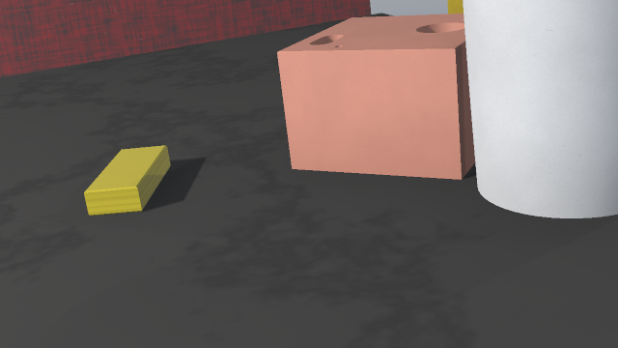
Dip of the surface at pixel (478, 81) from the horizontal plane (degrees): 88°
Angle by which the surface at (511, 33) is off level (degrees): 88°
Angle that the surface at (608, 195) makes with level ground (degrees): 88°
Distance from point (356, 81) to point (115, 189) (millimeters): 130 mm
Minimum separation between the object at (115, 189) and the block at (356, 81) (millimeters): 72 mm
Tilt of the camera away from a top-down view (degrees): 70°
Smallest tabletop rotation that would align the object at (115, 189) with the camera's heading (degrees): 5°
